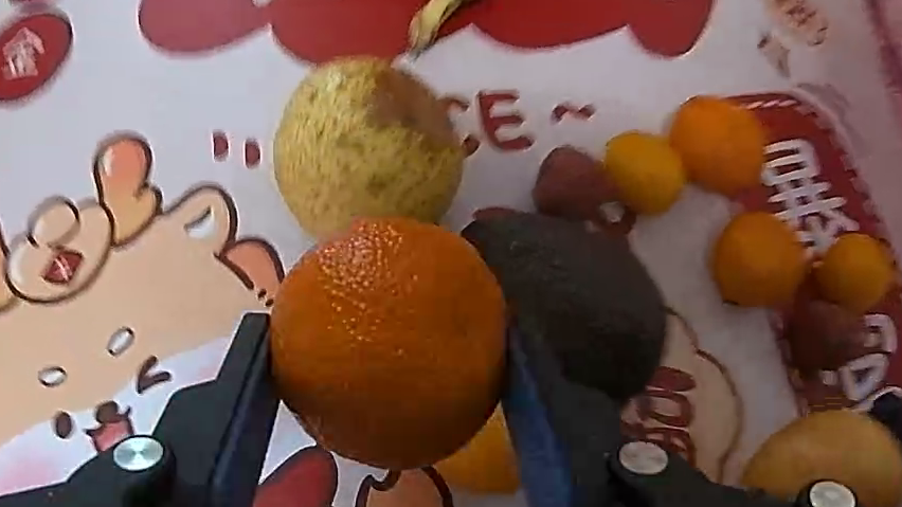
<question>How broad is the small orange near x=393, y=313?</question>
<answer>3.9 cm</answer>
<question>Estimate the camera's range to the small orange near x=393, y=313.</question>
<answer>10.0 cm</answer>
